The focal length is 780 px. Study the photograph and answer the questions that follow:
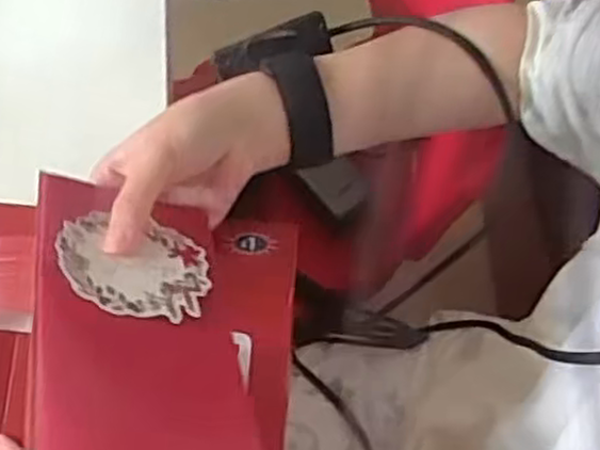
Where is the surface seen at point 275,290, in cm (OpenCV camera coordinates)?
(-1.3, 3.5, 41.7)

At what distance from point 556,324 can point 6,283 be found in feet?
1.08

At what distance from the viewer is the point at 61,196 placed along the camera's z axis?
380 mm

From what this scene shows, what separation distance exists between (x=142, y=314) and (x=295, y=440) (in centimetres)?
22.0

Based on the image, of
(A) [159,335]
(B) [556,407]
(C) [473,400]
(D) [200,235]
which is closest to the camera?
(A) [159,335]

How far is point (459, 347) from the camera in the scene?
55.5 cm

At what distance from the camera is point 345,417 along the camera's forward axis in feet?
1.73

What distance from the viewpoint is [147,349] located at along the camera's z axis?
1.054 ft

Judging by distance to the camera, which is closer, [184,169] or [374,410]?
[184,169]

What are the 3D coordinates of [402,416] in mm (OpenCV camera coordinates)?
(68, 127, 522)

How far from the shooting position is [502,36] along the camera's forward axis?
0.45 metres

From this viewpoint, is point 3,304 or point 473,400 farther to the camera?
point 473,400

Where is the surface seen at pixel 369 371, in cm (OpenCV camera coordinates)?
(4.8, 10.3, 54.9)

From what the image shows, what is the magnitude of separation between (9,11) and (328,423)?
0.36 m

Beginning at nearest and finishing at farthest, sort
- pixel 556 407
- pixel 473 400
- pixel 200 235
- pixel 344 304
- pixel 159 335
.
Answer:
pixel 159 335 < pixel 556 407 < pixel 200 235 < pixel 473 400 < pixel 344 304

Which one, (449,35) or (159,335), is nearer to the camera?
(159,335)

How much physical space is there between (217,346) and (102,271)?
0.06 metres

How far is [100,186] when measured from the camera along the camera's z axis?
0.39m

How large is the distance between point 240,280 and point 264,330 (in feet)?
0.10

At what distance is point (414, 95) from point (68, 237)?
8.29 inches

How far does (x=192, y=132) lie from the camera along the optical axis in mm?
383

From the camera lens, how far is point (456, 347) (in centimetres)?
55.6

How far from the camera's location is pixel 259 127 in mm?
413
